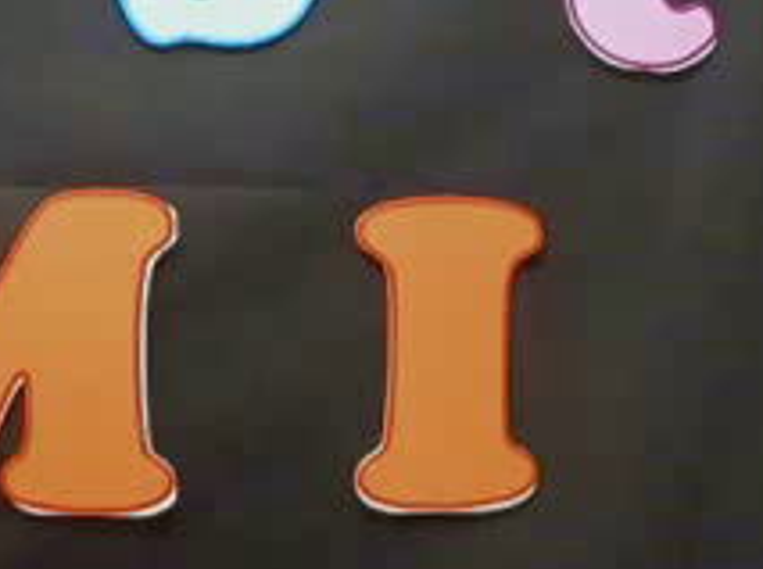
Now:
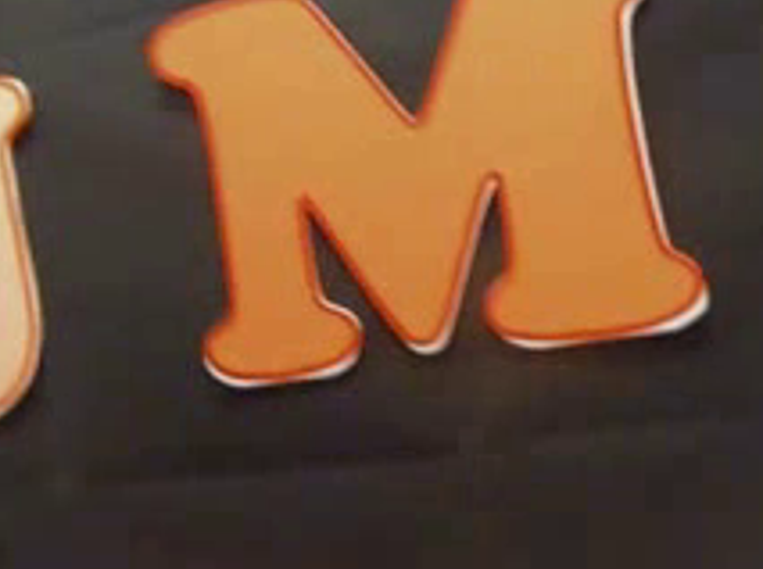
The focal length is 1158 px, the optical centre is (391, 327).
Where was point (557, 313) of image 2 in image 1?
[55, 489]
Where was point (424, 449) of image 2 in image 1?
out of view
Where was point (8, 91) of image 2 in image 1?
out of view
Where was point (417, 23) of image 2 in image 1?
out of view
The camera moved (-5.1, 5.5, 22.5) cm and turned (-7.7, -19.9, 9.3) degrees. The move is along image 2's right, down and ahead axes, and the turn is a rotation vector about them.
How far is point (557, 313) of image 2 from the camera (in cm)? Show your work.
Match in image 1: (55, 489)
Lens distortion: too large to triangulate
Depth by eye ≈ 81.5 cm
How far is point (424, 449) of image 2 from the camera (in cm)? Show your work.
Match in image 1: out of view, so can't triangulate
Depth by eye ≈ 84.5 cm
